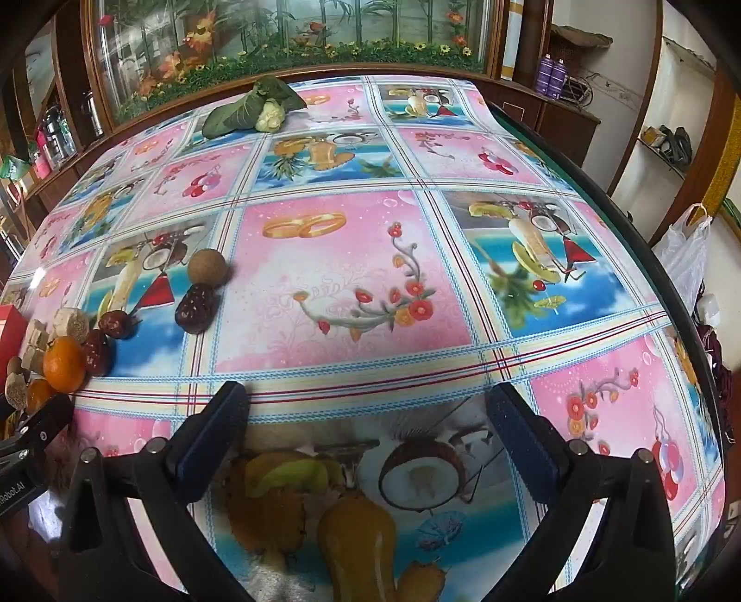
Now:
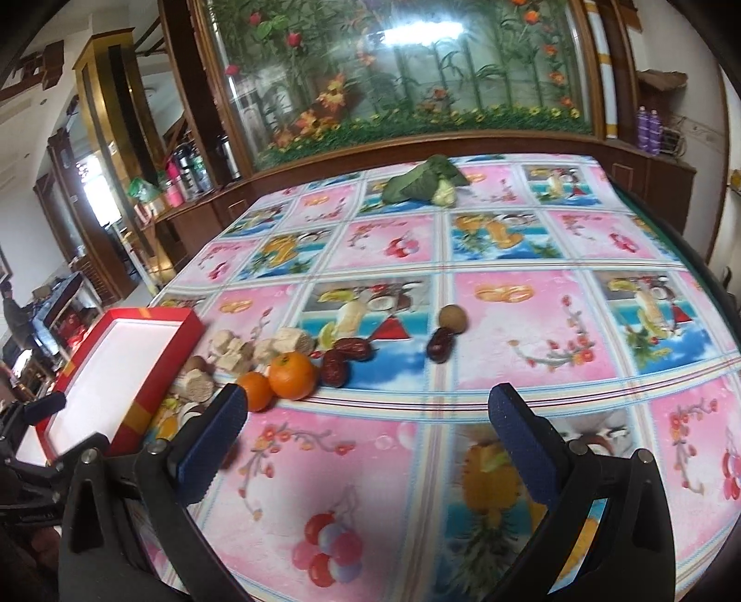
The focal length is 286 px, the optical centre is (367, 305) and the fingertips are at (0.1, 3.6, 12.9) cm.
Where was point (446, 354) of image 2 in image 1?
[202, 320]
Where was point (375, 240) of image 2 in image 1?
[180, 181]
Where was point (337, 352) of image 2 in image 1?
[97, 331]
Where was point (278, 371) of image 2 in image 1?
[50, 362]
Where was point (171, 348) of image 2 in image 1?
[1, 353]
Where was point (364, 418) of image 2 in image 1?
[124, 416]
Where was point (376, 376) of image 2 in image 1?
[136, 358]
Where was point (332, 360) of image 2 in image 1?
[90, 343]
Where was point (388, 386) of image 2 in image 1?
[145, 371]
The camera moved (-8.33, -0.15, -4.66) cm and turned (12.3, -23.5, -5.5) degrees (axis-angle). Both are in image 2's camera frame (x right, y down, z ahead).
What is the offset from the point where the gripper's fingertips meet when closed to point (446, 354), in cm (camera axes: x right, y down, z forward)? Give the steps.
Same point in image 1: (202, 320)
Lens distortion: too large to triangulate
Estimated depth ≈ 18.9 cm
Right of the camera ≈ 5.4 cm
Down from the camera ≈ 3.3 cm
From the fingertips = (right, down, depth) - fingertips = (5.4, 3.3, 18.9) - (0.1, 3.6, 12.9) = (5.3, -0.3, 6.0) cm
Is that point where the fingertips would close? no
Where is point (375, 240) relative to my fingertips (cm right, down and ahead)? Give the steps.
Same point in image 1: (180, 181)
Lens distortion: too large to triangulate
Estimated depth ≈ 35.6 cm
Right of the camera ≈ 1.1 cm
Down from the camera ≈ -8.3 cm
From the fingertips = (right, down, depth) - fingertips = (1.1, -8.3, 35.6) - (0.1, 3.6, 12.9) = (1.0, -11.9, 22.7) cm
Is that point where the fingertips would close? no
